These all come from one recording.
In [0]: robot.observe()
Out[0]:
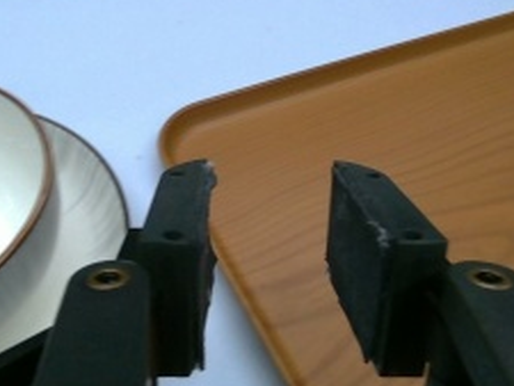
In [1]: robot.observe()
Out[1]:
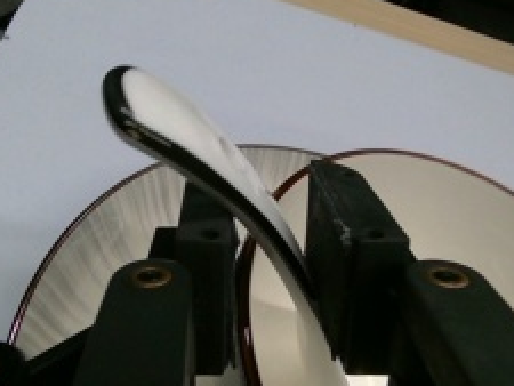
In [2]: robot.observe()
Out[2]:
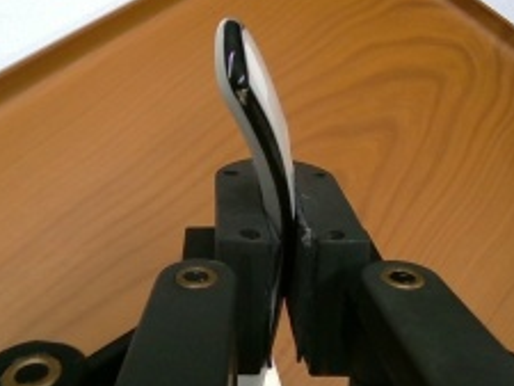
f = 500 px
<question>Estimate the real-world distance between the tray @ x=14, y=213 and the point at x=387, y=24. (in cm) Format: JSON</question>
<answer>{"result_cm": 24.1}</answer>
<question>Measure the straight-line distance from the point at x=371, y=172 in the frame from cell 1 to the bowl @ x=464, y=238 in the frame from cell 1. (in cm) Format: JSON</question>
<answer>{"result_cm": 3.9}</answer>
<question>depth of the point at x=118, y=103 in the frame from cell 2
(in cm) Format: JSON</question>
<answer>{"result_cm": 23.1}</answer>
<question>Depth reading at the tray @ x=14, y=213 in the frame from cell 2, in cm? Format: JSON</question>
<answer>{"result_cm": 19.4}</answer>
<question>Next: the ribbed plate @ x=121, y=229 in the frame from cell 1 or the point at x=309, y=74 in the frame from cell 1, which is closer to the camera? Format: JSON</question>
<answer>{"result": "ribbed plate @ x=121, y=229 in the frame from cell 1"}</answer>
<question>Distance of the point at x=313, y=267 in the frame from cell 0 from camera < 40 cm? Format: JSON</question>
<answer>{"result": true}</answer>
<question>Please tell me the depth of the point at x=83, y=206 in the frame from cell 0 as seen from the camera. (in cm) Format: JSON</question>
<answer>{"result_cm": 21.8}</answer>
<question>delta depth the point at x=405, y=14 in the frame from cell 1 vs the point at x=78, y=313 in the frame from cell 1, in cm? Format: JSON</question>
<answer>{"result_cm": 29.0}</answer>
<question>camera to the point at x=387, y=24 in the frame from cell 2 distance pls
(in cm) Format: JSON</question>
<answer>{"result_cm": 31.2}</answer>
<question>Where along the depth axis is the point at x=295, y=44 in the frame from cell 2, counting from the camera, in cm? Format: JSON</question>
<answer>{"result_cm": 28.1}</answer>
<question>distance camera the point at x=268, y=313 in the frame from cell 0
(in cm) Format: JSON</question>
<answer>{"result_cm": 20.0}</answer>
